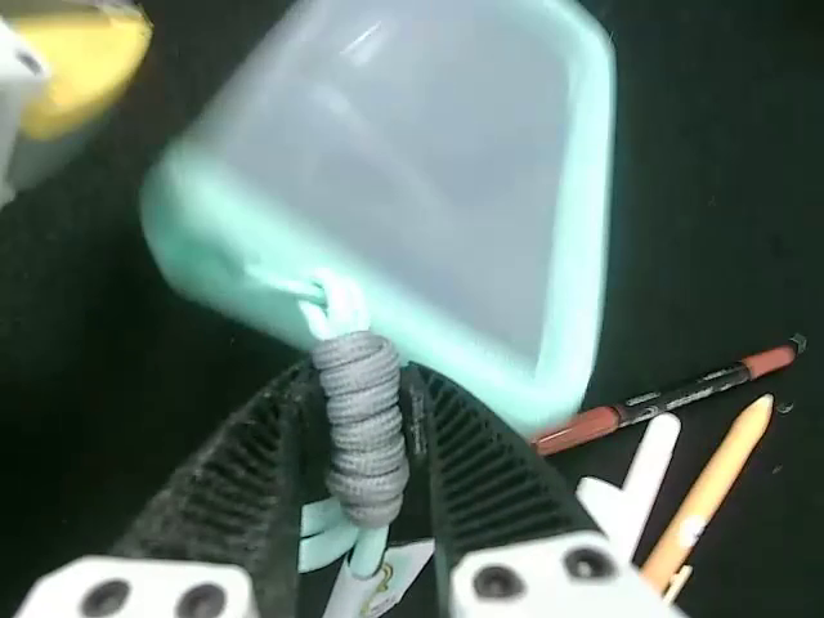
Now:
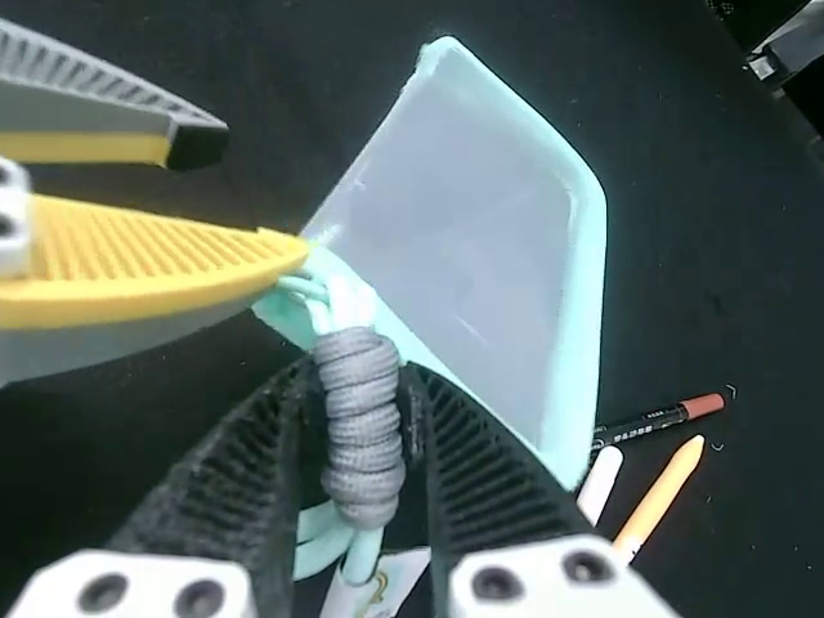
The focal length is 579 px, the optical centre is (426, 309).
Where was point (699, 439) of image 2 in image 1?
[767, 400]
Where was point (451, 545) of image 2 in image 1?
on the gripper
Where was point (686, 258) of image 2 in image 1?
[742, 193]
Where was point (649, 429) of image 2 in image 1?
[708, 392]
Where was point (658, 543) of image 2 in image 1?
[724, 522]
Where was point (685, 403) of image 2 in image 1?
[748, 360]
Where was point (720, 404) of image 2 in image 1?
[788, 359]
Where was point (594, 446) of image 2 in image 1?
[645, 415]
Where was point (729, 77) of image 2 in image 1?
out of view
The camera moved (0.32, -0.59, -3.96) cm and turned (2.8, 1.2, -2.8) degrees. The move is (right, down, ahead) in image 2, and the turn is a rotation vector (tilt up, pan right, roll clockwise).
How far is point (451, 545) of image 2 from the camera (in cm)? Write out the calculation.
In image 1: it moves with the camera, so can't triangulate
Estimated depth ≈ 8.5 cm
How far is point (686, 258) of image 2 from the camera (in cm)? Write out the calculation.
In image 1: (742, 193)
Lens distortion: small
Corrected for the turn = (742, 193) rotated by (-2.8, -1.2, 2.8) degrees = (729, 238)
Parallax in x = 729 - 686 = 43 px
Pixels from centre = 729 - 426 = 303 px
Depth = (focal length × move right - pixels from centre × move ahead) / parallax = (579 × 0.32 - 303 × (-3.96)) / 43 = (185.28 - (-1199.88)) / 43 = 1385.16 / 43 = 32.2 cm
